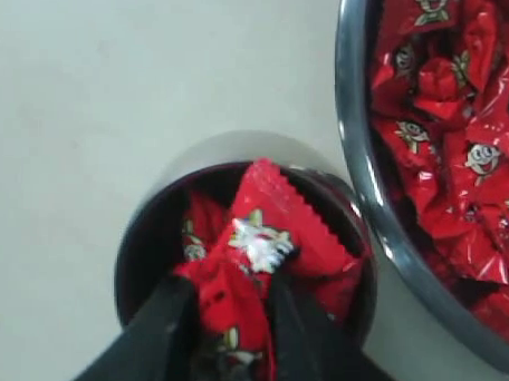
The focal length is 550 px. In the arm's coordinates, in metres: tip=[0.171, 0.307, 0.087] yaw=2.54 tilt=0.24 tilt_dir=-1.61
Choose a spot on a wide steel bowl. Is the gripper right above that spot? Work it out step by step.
Wide steel bowl: pixel (355, 158)
Where the gripper would land: (231, 314)
Offset right in the picture ~ 0.032 m
Offset up in the picture ~ 0.028 m
Picture right, in the arm's axes = (cos(yaw), sin(yaw)) = (cos(2.54), sin(2.54)) = (-0.824, 0.566)
Picture up, in the arm's axes = (-sin(yaw), cos(yaw)) = (-0.566, -0.824)
Move = offset right * picture right + offset up * picture up = 0.032 * (-0.824, 0.566) + 0.028 * (-0.566, -0.824) = (-0.042, -0.005) m
New position = tip + move = (0.171, 0.307) + (-0.042, -0.005) = (0.129, 0.302) m
Length of the move = sqrt((-0.042)**2 + (-0.005)**2) = 0.042 m
Lined up (within 0.02 m)? 0.042 >= 0.02, so no
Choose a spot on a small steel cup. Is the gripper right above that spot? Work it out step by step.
Small steel cup: pixel (132, 257)
Where the gripper would land: (231, 314)
Offset right in the picture ~ -0.030 m
Offset up in the picture ~ 0.003 m
Picture right, in the arm's axes = (cos(yaw), sin(yaw)) = (cos(2.54), sin(2.54)) = (-0.824, 0.566)
Picture up, in the arm's axes = (-sin(yaw), cos(yaw)) = (-0.566, -0.824)
Move = offset right * picture right + offset up * picture up = -0.030 * (-0.824, 0.566) + 0.003 * (-0.566, -0.824) = (0.023, -0.019) m
New position = tip + move = (0.171, 0.307) + (0.023, -0.019) = (0.194, 0.288) m
Length of the move = sqrt(0.023**2 + (-0.019)**2) = 0.030 m
Lined up (within 0.02 m)? 0.030 >= 0.02, so no
